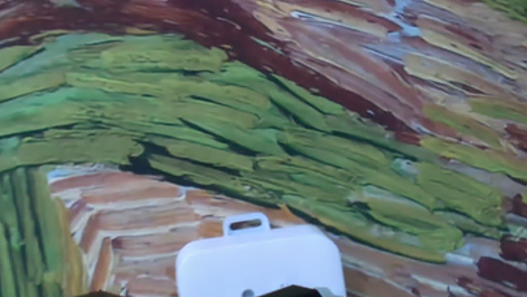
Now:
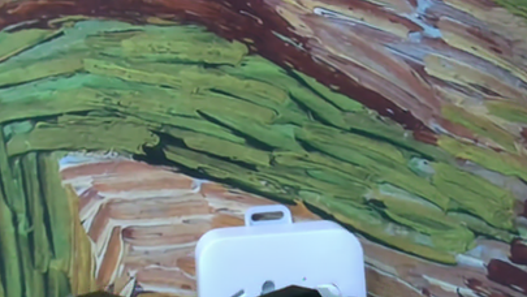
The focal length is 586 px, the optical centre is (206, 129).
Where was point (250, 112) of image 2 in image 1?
[232, 119]
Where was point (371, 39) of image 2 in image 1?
[349, 41]
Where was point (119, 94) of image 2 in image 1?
[102, 106]
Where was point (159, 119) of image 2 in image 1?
[142, 128]
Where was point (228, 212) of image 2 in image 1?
[214, 219]
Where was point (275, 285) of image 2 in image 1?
[255, 293]
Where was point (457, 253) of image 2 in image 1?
[446, 252]
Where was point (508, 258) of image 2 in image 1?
[498, 255]
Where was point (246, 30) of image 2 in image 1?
[224, 36]
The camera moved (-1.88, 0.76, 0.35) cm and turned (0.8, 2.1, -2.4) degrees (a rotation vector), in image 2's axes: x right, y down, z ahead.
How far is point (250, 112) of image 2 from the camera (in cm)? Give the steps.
Match in image 1: (232, 119)
Lens distortion: small
Without the rotation = (232, 119) rotated by (-0.8, -2.1, 2.4) degrees = (211, 128)
Parallax in x = 211 − 250 = -39 px
Pixels from centre = 211 − 206 = 5 px
Depth = (focal length × move right − pixels from centre × move ahead) / parallax = (586 × (-1.88) − 5 × 0.35) / (-39) = (-1101.68 − 1.75) / (-39) = -1103.43 / (-39) = 28.3 cm
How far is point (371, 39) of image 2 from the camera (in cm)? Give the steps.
Match in image 1: (349, 41)
Lens distortion: small
Without the rotation = (349, 41) rotated by (-0.8, -2.1, 2.4) degrees = (330, 56)
Parallax in x = 330 − 371 = -41 px
Pixels from centre = 330 − 206 = 124 px
Depth = (focal length × move right − pixels from centre × move ahead) / parallax = (586 × (-1.88) − 124 × 0.35) / (-41) = (-1101.68 − 43.4) / (-41) = -1145.08 / (-41) = 27.9 cm
